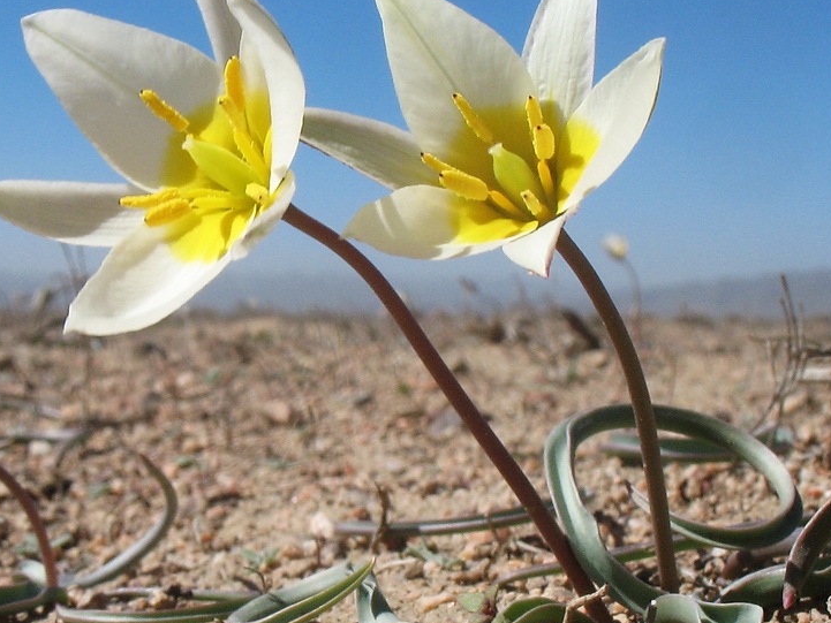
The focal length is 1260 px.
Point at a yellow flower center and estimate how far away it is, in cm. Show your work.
Position in the image: (212, 171)
Opposite edges: (186, 260), (240, 60)
Size in the image = √((240 - 186)² + (260 - 60)²) = 207 px
Physical size ≈ 3.2 cm
Depth = focal length · physical size / size in the image = 1260 · 3.2 / 207 = 19.5 cm
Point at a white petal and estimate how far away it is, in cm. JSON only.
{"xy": [272, 76], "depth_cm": 17.1}
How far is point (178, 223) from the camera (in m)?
0.194
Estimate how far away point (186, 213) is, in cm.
19.6
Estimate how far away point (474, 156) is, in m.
0.194
